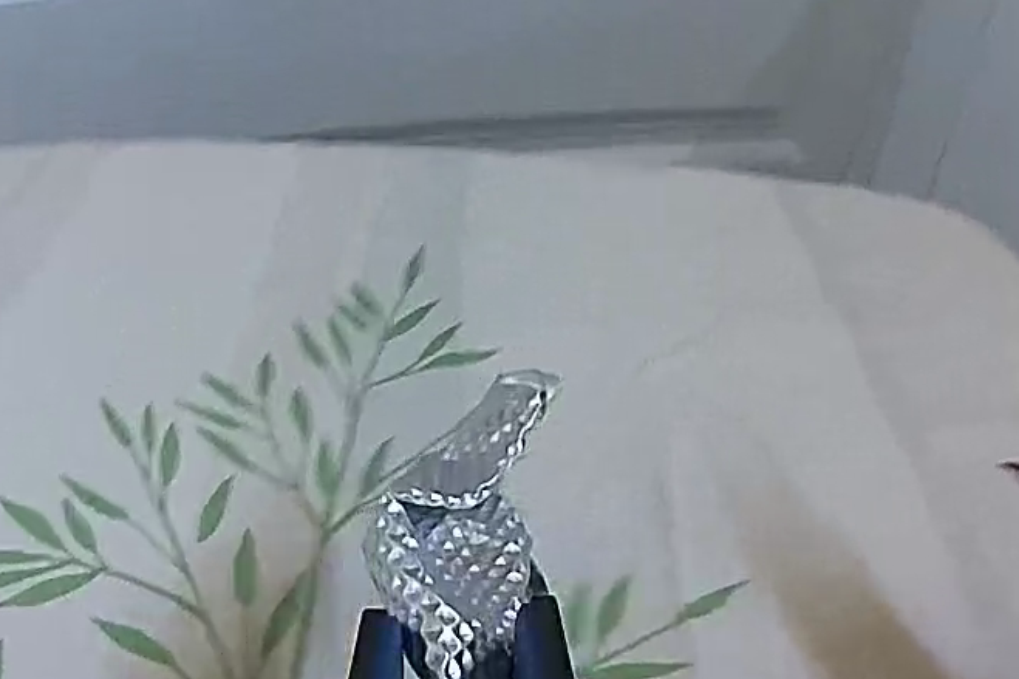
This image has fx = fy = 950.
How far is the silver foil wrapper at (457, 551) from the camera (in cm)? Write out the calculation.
Physical size ≈ 2.4 cm
Edges: (365, 539), (530, 562)
Size in the image = √((530 - 365)² + (562 - 539)²) = 167 px
Depth = focal length × physical size / size in the image = 950 × 2.4 / 167 = 13.7 cm
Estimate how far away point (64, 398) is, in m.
0.235
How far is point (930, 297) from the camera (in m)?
0.304
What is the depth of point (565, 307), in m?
0.281
